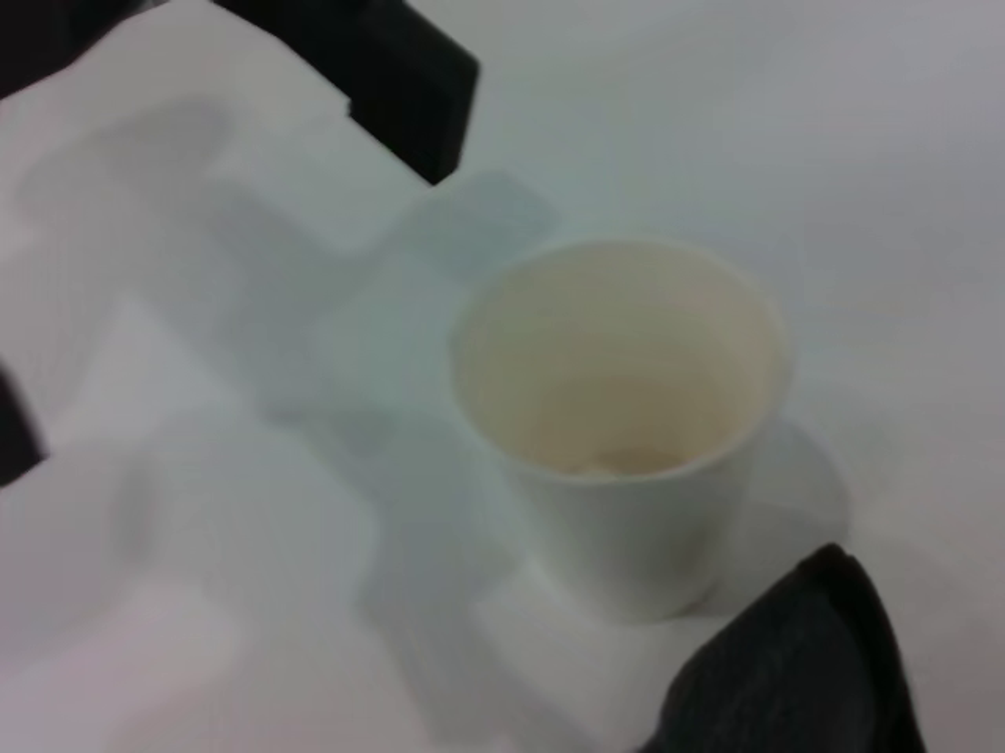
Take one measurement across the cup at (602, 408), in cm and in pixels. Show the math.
Physical size ≈ 9.4 cm
Endpoints: (543, 570), (663, 243)
Size in the image = sqrt((663 - 543)^2 + (570 - 243)^2) = 348 px
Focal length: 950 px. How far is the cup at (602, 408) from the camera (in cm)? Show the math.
Depth = focal length * physical size / size in the image = 950 * 9.4 / 348 = 25.7 cm
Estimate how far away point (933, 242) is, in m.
0.332
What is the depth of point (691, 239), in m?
0.350
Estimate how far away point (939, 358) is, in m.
0.301
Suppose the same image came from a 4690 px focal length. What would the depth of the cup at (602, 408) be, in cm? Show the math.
Depth = focal length * physical size / size in the image = 4690 * 9.4 / 348 = 126.7 cm
